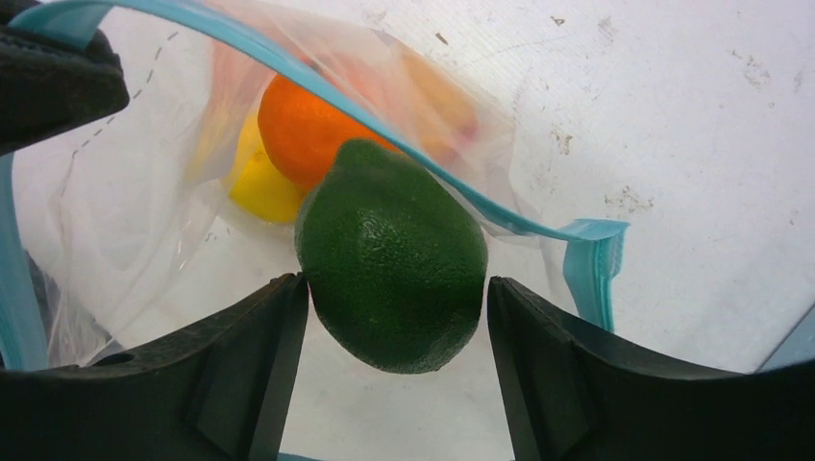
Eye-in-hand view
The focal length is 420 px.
Let me know the depth of the green fruit @ <388, 239>. Give it in metres. Just the number.
0.123
How wide is the green fruit @ <388, 239> from the gripper's point of view in metres? Just the number.
0.072
Of the yellow lemon-shaped fruit @ <264, 194> and the orange round, which one is farther from the camera?
yellow lemon-shaped fruit
